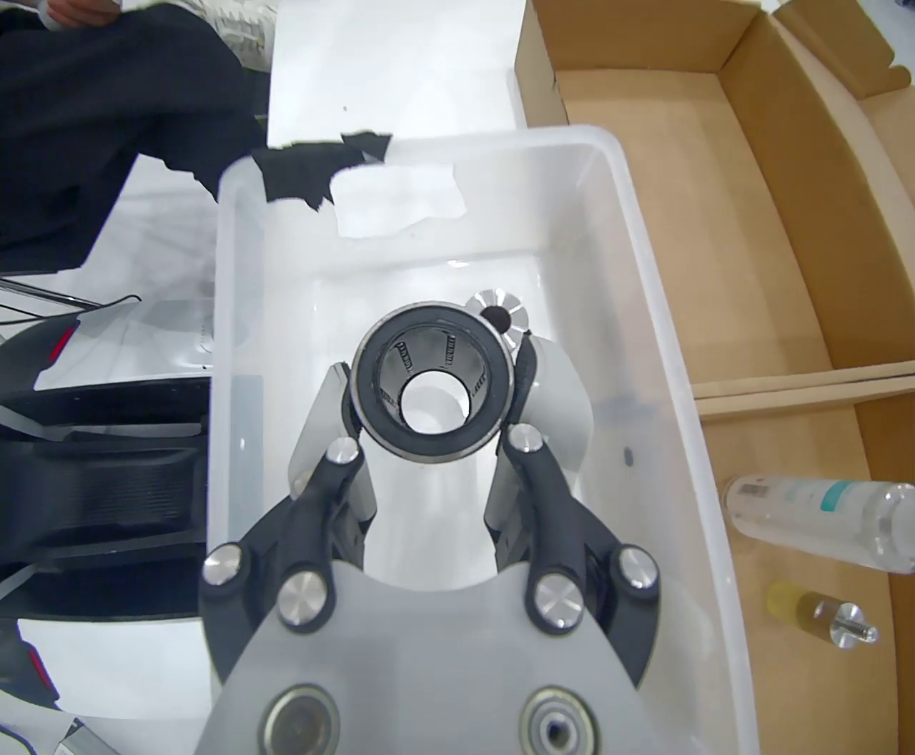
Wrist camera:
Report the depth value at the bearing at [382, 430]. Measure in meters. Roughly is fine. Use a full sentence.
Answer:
The bearing at [382, 430] appears at a camera distance of 0.10 m.
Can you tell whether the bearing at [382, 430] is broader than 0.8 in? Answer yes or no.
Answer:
yes
